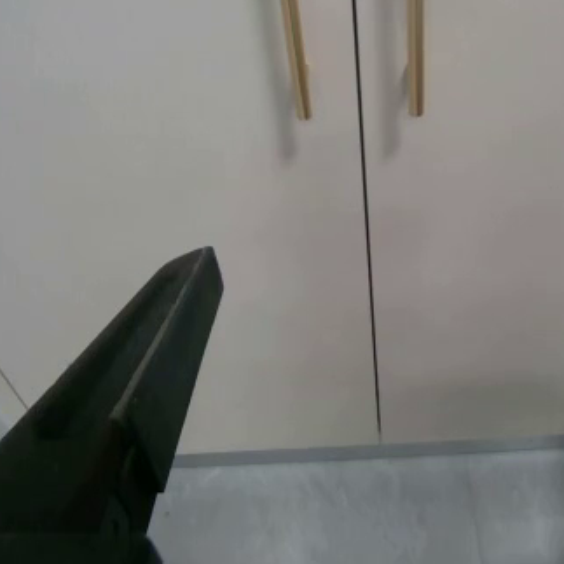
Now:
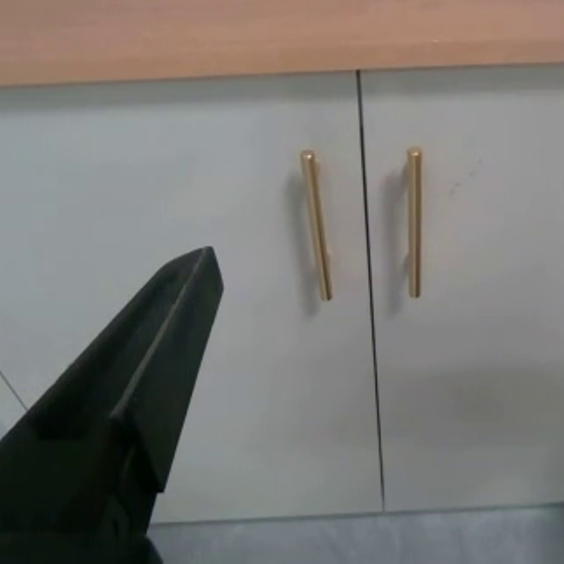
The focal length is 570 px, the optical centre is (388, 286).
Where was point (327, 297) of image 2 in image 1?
[306, 117]
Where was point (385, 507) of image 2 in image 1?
[381, 440]
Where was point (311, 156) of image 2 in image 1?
out of view
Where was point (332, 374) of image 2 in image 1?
[316, 245]
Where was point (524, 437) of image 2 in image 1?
[545, 342]
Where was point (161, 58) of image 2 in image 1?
out of view
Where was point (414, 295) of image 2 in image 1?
[416, 116]
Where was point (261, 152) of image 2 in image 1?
out of view
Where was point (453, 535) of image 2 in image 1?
[459, 478]
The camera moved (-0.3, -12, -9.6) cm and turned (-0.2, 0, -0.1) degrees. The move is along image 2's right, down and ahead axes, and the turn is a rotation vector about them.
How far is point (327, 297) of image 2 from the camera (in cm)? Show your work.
In image 1: (306, 117)
Lens distortion: small
With the camera's turn undone = (306, 117) rotated by (0.2, 0, 0.1) degrees = (306, 115)
Parallax in y = 115 - 297 = -182 px
Pixels from centre = 115 - 286 = -171 px
Depth = (focal length · move down - pixels from centre · move ahead) / parallax = (570 · (-12) - (-171) · (-9.6)) / (-182) = (-6840 - 1641.6) / (-182) = -8481.6 / (-182) = 46.6 cm
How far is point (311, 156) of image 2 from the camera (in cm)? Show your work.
In image 1: out of view, so can't triangulate
Depth by eye ≈ 38.7 cm
